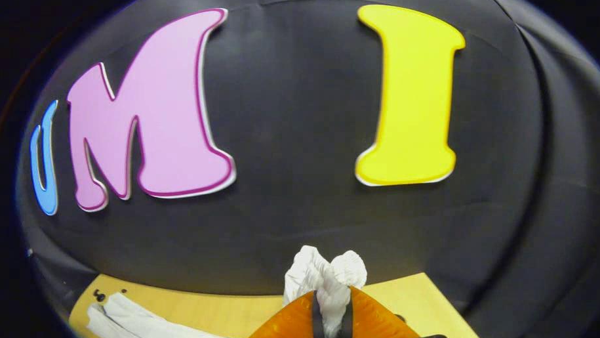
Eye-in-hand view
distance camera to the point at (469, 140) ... 29.9 centimetres
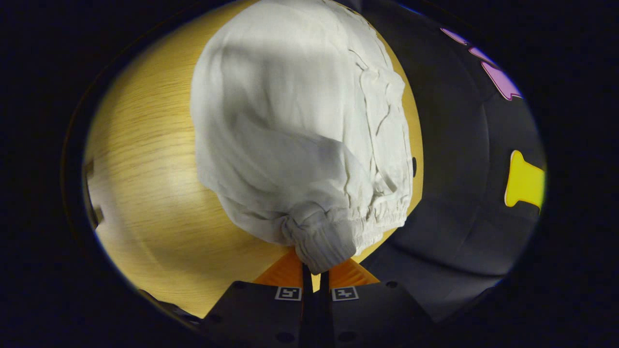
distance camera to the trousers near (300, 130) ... 11.8 centimetres
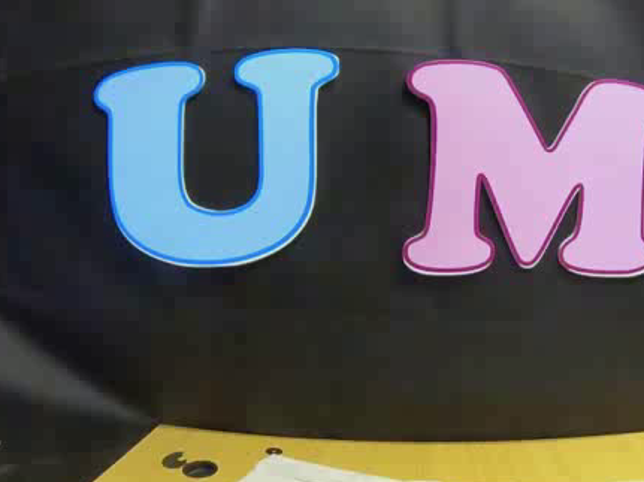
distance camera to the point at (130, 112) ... 59.4 centimetres
